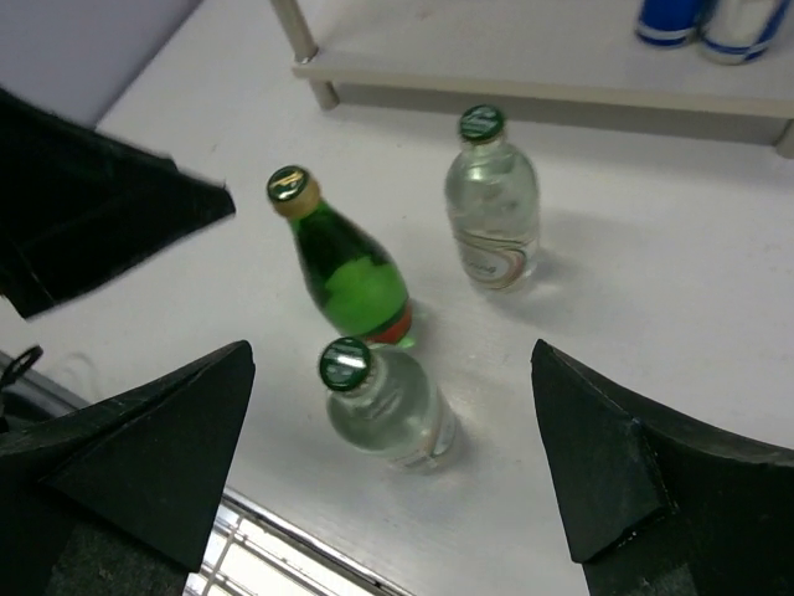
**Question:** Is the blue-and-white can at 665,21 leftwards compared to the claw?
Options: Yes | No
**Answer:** No

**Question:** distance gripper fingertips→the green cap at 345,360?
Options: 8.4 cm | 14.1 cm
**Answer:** 8.4 cm

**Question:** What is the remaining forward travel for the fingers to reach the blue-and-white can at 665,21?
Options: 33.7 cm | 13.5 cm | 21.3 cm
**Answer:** 33.7 cm

